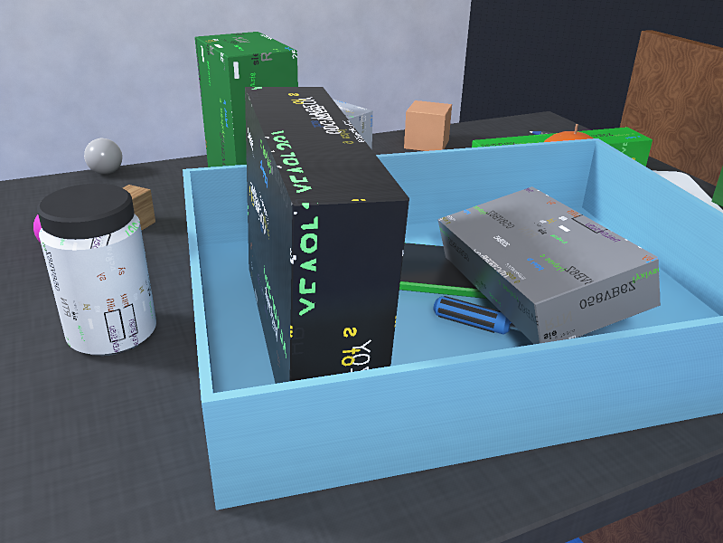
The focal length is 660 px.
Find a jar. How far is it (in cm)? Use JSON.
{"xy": [97, 268], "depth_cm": 42.2}
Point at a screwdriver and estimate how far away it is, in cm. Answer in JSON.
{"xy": [473, 315], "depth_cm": 48.6}
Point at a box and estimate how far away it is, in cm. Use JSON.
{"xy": [320, 235], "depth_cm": 32.1}
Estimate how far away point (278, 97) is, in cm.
46.4
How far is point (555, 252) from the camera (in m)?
0.457
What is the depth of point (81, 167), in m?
1.003
